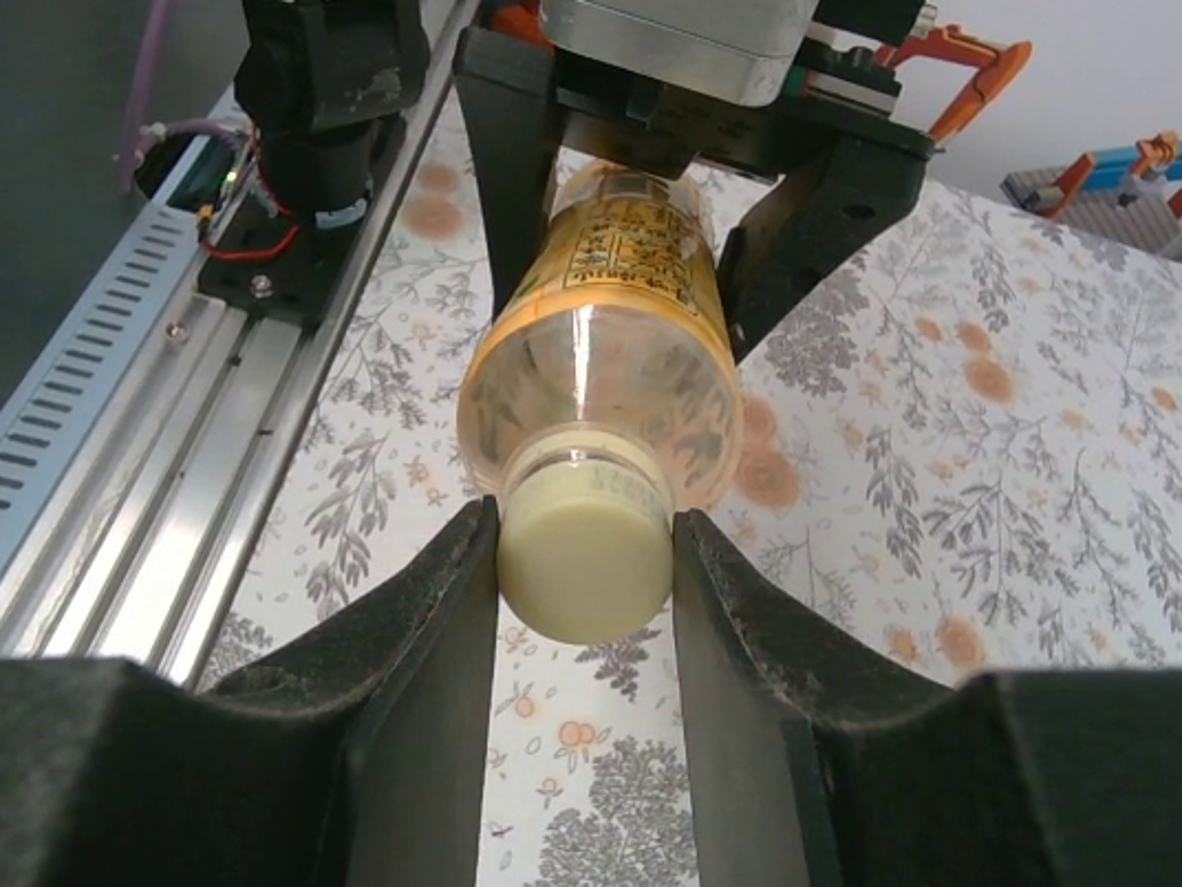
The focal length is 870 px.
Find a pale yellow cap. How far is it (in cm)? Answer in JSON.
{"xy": [585, 528], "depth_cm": 13.5}
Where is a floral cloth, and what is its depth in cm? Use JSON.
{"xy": [1022, 453], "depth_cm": 58.5}
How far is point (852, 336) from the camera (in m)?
0.609
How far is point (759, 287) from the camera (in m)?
0.229
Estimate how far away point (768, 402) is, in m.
0.549
